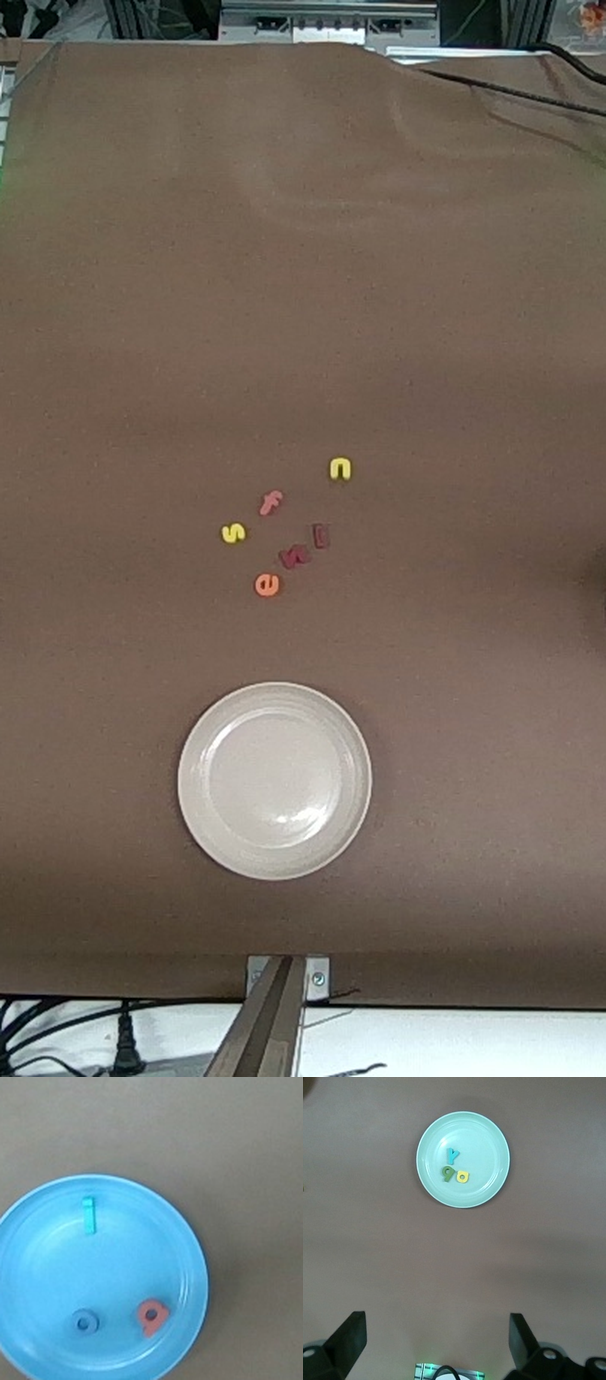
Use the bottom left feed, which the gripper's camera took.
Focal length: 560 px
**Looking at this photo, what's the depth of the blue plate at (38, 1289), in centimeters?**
49

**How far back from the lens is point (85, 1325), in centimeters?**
50

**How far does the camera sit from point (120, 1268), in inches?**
19

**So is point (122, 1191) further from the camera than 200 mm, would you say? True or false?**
true

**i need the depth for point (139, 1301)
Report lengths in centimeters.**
50

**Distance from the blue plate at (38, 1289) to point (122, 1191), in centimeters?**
12

